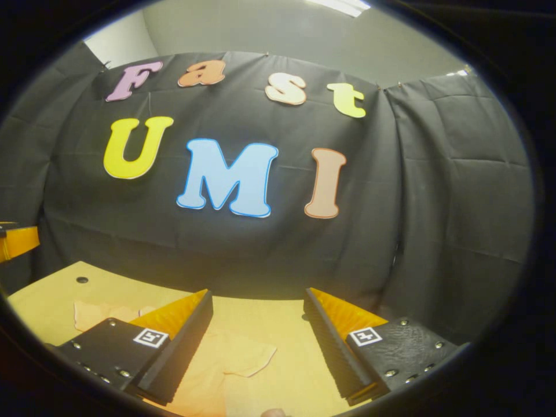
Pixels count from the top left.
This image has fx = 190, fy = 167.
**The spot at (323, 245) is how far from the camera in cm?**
The camera is 70.1 cm from the spot at (323, 245).

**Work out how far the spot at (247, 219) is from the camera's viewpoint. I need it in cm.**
Roughly 65.5 cm.

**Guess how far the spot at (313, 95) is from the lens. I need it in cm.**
The camera is 69.8 cm from the spot at (313, 95).

